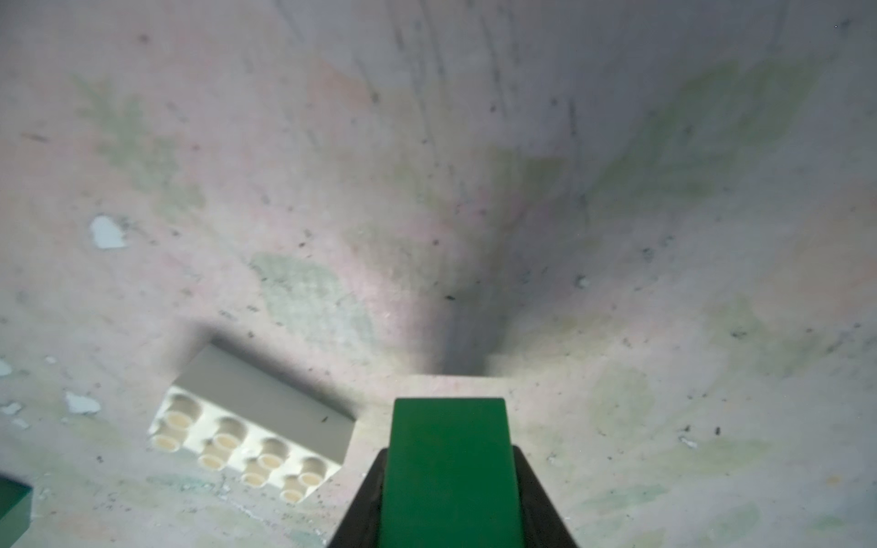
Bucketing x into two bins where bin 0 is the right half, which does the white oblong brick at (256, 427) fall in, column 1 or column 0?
column 1
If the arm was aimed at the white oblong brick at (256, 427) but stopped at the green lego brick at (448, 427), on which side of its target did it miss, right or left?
right
